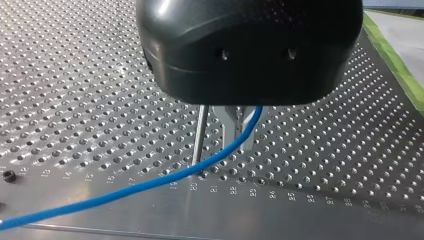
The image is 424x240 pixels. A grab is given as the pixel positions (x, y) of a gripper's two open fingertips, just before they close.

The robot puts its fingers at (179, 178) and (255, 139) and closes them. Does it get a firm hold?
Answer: No

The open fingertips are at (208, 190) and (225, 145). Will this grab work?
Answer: Yes

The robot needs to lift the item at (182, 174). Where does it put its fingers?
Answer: [[183, 132], [263, 184]]

